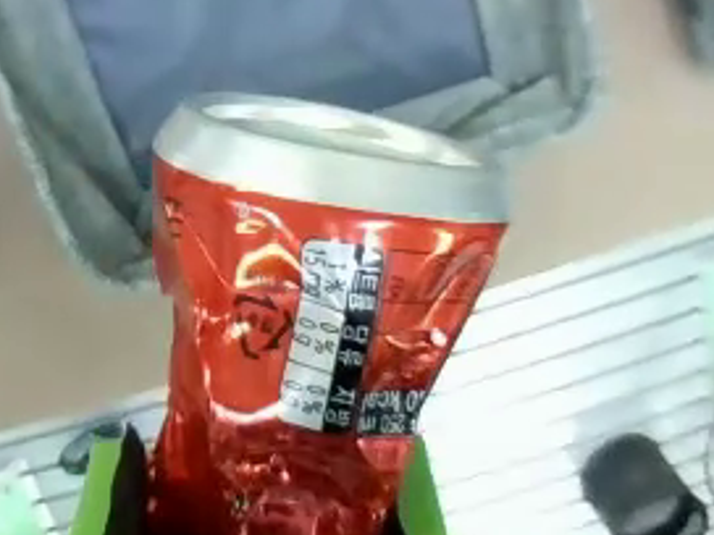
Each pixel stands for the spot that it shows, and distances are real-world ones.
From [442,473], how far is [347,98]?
1.274ft

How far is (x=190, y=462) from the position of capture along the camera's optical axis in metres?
0.124

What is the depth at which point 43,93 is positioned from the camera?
47.8 cm

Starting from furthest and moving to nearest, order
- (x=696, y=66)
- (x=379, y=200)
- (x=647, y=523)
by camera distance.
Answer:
(x=647, y=523), (x=696, y=66), (x=379, y=200)

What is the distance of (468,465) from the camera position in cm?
79.5

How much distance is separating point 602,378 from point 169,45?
0.475m

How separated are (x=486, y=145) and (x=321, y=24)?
0.112 meters

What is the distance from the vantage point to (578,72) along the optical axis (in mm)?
481

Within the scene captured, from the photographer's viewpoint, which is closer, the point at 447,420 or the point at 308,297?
the point at 308,297

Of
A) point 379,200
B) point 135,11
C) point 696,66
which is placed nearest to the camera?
point 379,200

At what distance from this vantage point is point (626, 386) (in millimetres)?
795

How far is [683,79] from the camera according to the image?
1.823ft

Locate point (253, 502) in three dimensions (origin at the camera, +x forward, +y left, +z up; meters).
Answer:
(0.120, 0.013, -0.030)

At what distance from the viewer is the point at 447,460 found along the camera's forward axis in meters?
0.790

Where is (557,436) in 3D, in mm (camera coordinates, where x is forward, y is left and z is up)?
(801, -175, -144)

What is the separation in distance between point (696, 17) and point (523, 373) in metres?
0.351

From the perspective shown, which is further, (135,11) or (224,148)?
(135,11)

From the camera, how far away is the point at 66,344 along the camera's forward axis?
55.4cm

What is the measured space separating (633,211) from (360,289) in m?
0.505

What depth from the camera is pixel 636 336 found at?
77.9 centimetres

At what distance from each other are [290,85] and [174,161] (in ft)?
1.358

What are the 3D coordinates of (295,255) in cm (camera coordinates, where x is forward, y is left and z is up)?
(10.7, 0.7, 0.1)
